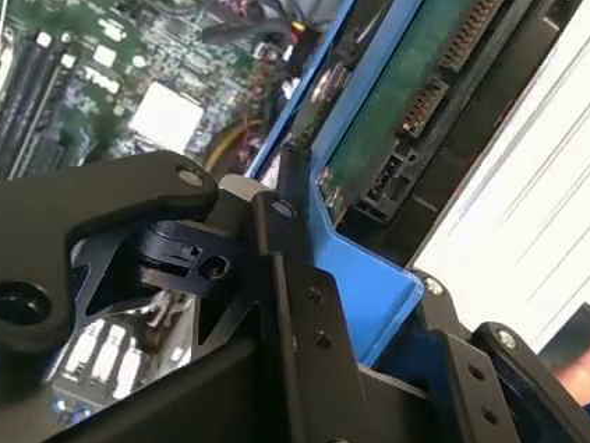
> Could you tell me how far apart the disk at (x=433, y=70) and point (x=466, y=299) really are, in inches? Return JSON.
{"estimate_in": 19.2}
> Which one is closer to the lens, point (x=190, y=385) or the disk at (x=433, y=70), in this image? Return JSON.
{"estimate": "point (x=190, y=385)"}
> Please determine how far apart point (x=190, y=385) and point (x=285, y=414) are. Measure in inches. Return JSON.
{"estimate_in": 0.6}
